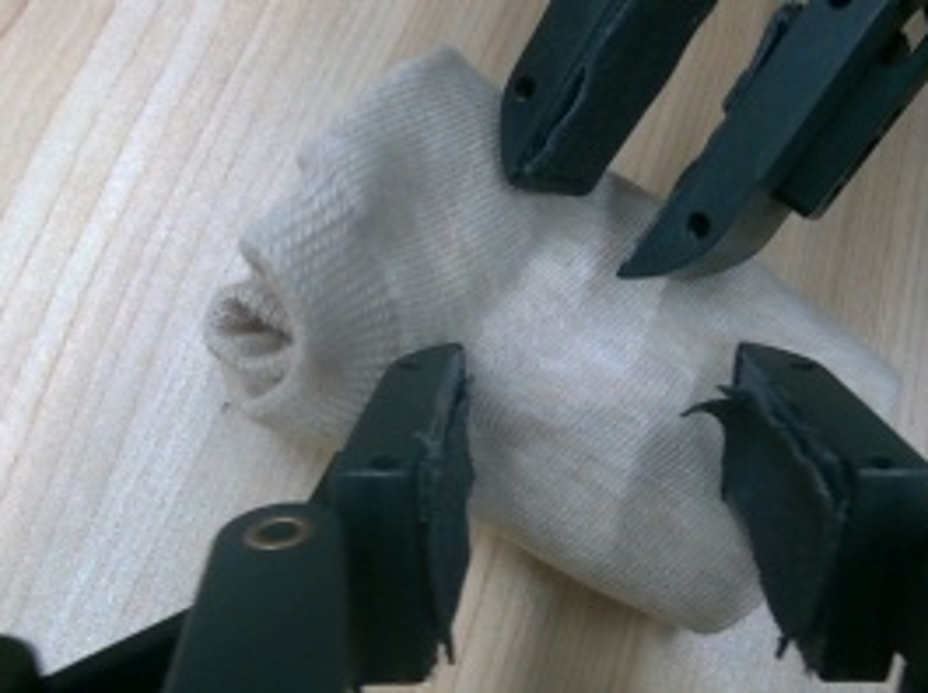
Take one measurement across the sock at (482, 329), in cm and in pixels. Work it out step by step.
Physical span ≈ 6.5 cm
Edge pixels: (288, 195), (720, 494)
Apparent span = √((720 - 288)² + (494 - 195)²) = 525 px
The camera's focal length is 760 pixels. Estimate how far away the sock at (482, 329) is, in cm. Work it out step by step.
Distance from the camera = focal length × physical span / apparent span = 760 × 6.5 / 525 = 9.4 cm
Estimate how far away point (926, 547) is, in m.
0.074
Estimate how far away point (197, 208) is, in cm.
13.7
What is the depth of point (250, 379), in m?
0.105
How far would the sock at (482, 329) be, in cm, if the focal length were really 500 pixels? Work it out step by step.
Distance from the camera = focal length × physical span / apparent span = 500 × 6.5 / 525 = 6.2 cm
